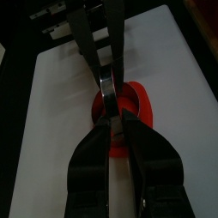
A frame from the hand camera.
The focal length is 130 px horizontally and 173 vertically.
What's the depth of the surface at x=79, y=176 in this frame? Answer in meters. approximately 0.070 meters
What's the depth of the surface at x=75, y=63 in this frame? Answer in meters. approximately 0.254 meters
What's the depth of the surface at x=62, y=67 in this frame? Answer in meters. approximately 0.257 meters
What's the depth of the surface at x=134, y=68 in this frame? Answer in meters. approximately 0.213 meters
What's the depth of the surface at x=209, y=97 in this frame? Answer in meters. approximately 0.167 meters
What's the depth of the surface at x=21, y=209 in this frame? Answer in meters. approximately 0.173 meters
